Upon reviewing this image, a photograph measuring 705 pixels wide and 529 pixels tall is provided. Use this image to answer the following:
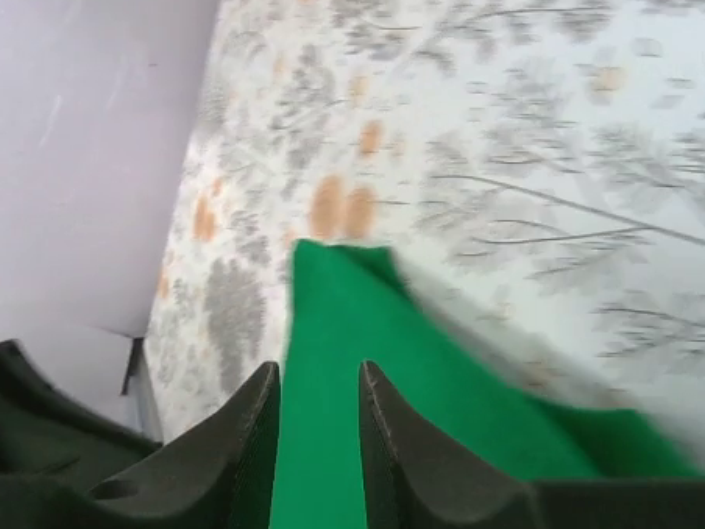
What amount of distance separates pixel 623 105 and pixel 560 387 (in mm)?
89

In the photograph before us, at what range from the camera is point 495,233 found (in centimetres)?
23.2

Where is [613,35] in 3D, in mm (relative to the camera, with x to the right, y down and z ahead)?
(81, -71, 197)

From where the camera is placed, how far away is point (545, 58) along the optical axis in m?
0.22

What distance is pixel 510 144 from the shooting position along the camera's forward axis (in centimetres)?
23.1

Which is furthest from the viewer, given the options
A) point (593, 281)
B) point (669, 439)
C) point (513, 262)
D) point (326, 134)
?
point (326, 134)

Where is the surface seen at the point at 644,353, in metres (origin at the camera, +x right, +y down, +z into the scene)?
(0.081, 0.025, 0.172)

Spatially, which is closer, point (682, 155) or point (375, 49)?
point (682, 155)

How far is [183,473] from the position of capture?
79 millimetres

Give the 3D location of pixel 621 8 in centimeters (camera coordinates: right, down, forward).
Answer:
(8.3, -7.9, 19.6)

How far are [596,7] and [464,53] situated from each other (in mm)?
67

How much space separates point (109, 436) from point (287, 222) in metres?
0.17

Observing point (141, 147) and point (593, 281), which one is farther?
point (141, 147)

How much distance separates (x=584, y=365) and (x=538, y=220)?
0.05 m

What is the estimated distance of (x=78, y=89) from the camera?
658mm

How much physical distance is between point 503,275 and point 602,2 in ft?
0.31

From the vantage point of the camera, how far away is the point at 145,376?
2.454ft

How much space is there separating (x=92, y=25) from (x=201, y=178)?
0.669 ft

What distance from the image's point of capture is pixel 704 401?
156 millimetres

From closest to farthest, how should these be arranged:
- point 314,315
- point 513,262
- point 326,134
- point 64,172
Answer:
point 513,262
point 314,315
point 326,134
point 64,172

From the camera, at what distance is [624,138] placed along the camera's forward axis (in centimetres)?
18.8

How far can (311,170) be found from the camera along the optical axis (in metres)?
0.38
